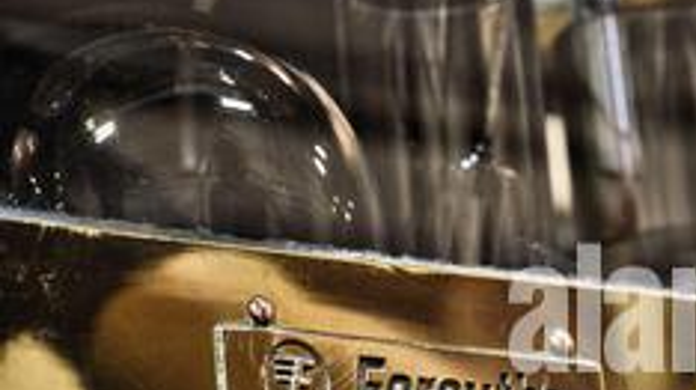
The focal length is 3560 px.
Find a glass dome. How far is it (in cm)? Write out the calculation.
Position in the image: (194, 141)
Edge pixels: (28, 111), (370, 177)
Size in the image = √((370 - 28)² + (177 - 111)²) = 348 px
Real size ≈ 14.3 cm
Distance from the camera = focal length · real size / size in the image = 3560 · 14.3 / 348 = 146.3 cm
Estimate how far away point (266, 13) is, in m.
1.591
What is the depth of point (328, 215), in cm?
147.7
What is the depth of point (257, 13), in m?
1.581
